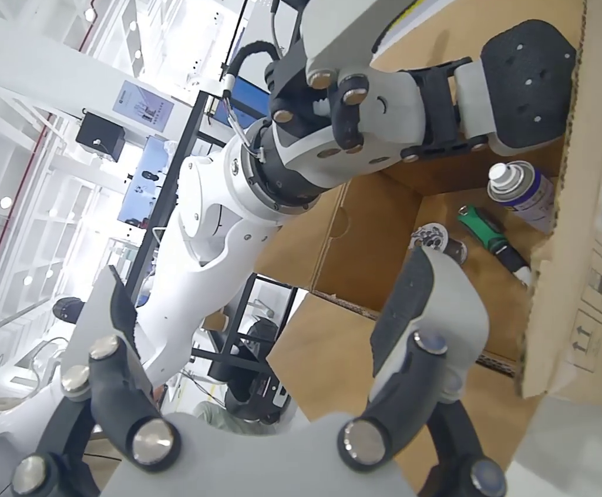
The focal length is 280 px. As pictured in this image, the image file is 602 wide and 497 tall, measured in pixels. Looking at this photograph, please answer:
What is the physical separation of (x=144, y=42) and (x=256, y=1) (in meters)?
3.815

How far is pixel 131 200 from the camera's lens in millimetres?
3119

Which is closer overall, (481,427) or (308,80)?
(308,80)

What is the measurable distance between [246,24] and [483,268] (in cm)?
276.0

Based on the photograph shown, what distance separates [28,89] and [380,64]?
14.372ft

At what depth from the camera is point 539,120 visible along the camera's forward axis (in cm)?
12.7

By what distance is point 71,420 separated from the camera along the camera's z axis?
6.4 cm

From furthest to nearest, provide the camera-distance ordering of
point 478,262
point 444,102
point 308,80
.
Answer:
point 478,262 > point 444,102 > point 308,80

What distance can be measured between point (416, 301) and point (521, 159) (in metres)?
0.341

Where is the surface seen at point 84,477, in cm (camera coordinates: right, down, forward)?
(-5.0, 5.4, 6.1)

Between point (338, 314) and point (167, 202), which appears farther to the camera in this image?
point (167, 202)

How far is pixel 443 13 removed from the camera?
0.297m

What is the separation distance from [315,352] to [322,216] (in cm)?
19.8

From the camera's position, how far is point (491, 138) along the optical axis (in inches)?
5.55

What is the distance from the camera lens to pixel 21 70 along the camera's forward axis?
2718 mm

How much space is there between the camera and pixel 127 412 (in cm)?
6.0

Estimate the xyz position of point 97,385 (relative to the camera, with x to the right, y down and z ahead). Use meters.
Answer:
(-0.050, 0.034, 0.066)

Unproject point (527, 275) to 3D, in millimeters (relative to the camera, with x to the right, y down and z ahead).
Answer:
(248, 31, 322)

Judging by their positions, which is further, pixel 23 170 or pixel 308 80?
pixel 23 170

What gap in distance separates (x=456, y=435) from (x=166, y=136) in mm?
4019

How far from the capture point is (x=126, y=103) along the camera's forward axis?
10.450ft

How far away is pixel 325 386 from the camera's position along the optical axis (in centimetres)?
30.5

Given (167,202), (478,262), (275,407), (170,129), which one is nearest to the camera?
(478,262)
